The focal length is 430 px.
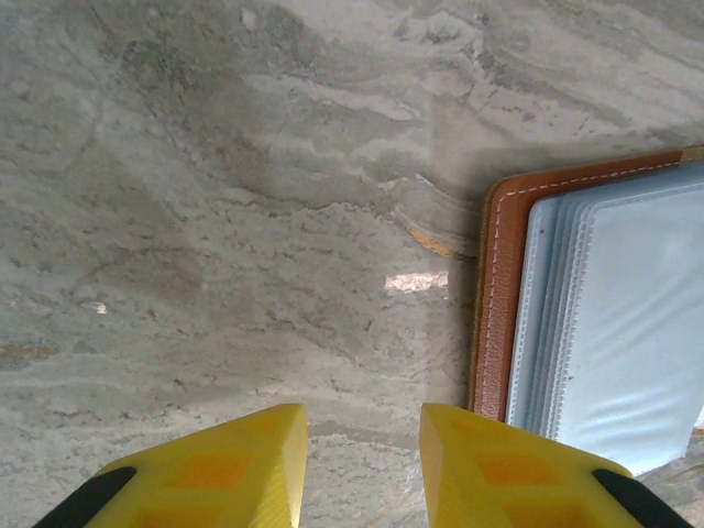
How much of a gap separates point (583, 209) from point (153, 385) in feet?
0.33

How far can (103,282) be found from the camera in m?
0.08

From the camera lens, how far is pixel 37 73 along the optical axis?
6.7cm

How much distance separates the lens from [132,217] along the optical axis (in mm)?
80

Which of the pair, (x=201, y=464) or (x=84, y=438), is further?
(x=84, y=438)

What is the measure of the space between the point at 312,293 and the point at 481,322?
4.1 centimetres

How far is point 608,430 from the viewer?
12.2cm

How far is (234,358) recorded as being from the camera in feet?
0.32

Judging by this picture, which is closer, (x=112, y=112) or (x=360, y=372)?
(x=112, y=112)

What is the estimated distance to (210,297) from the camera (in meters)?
0.09

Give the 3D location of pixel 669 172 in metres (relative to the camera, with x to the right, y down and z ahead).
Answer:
(0.074, -0.022, 0.101)

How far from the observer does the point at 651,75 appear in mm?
99

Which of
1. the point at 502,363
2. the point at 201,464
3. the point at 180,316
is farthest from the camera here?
the point at 502,363

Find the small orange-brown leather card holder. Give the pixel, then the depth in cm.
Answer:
[493,330], 10.5 cm

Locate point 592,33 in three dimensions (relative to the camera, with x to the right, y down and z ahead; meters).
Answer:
(0.050, -0.049, 0.090)

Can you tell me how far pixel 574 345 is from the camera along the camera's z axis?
0.10 meters

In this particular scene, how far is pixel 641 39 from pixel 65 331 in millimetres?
136
